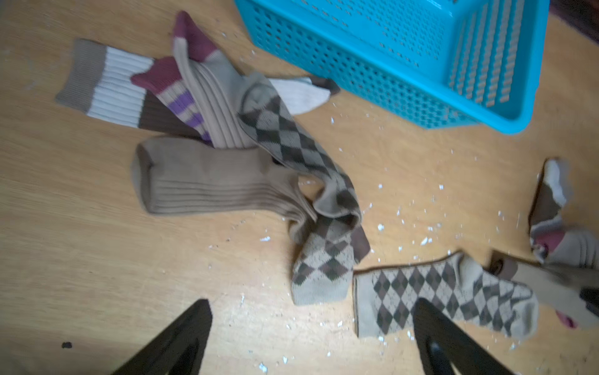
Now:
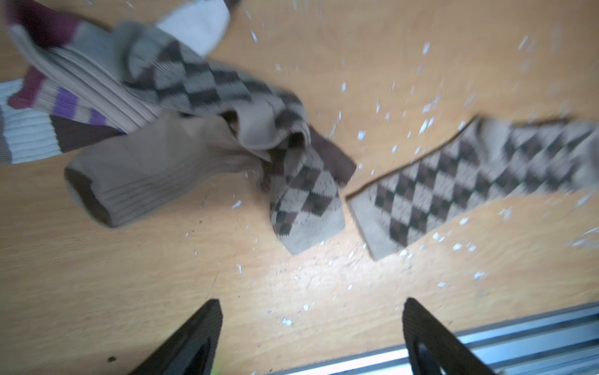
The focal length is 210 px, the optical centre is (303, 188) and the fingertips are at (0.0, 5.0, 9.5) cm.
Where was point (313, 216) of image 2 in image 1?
[325, 278]
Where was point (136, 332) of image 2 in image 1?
[110, 323]
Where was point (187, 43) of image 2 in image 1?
[285, 102]
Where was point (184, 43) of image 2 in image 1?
[283, 101]
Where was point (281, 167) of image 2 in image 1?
[325, 230]
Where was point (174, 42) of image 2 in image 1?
[277, 97]
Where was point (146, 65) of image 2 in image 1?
[256, 107]
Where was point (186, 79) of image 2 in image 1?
[279, 130]
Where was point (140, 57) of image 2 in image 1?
[255, 100]
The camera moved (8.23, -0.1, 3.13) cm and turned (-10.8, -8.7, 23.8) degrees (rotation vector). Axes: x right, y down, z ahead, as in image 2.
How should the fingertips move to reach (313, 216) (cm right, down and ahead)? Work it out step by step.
Match in image 1: (325, 278)
Lens distortion: small
Without the rotation = (325, 278) rotated by (10.8, 8.7, -23.8) degrees = (381, 215)
Shift in x = 381 - 313 = 68 px
Pixels from centre = 381 - 303 = 78 px
Depth = (focal length * move right - pixels from centre * move ahead) / shift = (210 * 8.23 - 78 * 3.13) / 68 = (1728.3 - 244.14) / 68 = 1484.16 / 68 = 21.8 cm
Right of the camera = (x - centre x) * depth / focal length = (313 - 303) * 21.8 / 210 = 1.0 cm
Down from the camera = (y - centre y) * depth / focal length = (216 - 188) * 21.8 / 210 = 2.9 cm
Offset = (right, down, depth) - fingertips = (1.0, 2.9, 21.8) - (0.0, 5.0, 9.5) = (1.0, -2.1, 12.3) cm
Between the fingers? no
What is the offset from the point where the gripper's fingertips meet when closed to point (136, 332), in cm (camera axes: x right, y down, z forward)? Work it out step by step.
Match in image 1: (110, 323)
Lens distortion: small
Without the rotation = (110, 323) rotated by (10.8, 8.7, -23.8) degrees = (225, 310)
Shift in x = 225 - 136 = 89 px
Pixels from centre = 225 - 303 = -78 px
Depth = (focal length * move right - pixels from centre * move ahead) / shift = (210 * 8.23 - (-78) * 3.13) / 89 = (1728.3 - (-244.14)) / 89 = 1972.44 / 89 = 22.2 cm
Right of the camera ≈ -17.8 cm
Down from the camera ≈ 14.3 cm
Offset = (right, down, depth) - fingertips = (-17.8, 14.3, 22.2) - (0.0, 5.0, 9.5) = (-17.8, 9.3, 12.7) cm
Between the fingers? no
